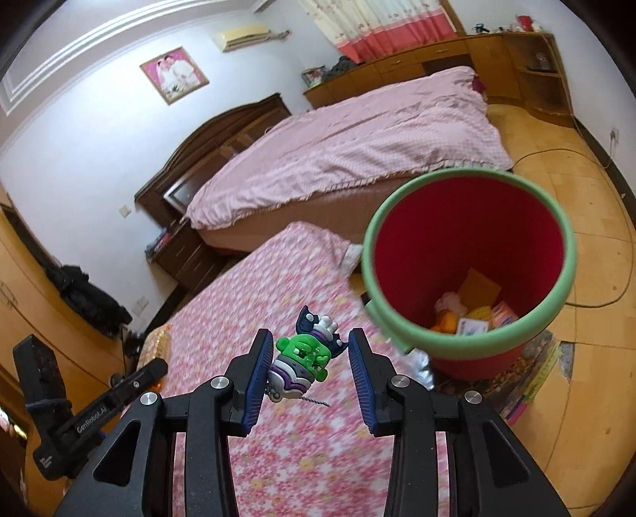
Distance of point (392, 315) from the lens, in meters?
Around 0.215m.
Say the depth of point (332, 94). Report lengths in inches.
Around 103.6in.
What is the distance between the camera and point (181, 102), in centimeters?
Around 175.7cm.
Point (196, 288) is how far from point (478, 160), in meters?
Around 1.958m.
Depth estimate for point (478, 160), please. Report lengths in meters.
Around 0.447m.
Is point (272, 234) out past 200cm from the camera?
No.
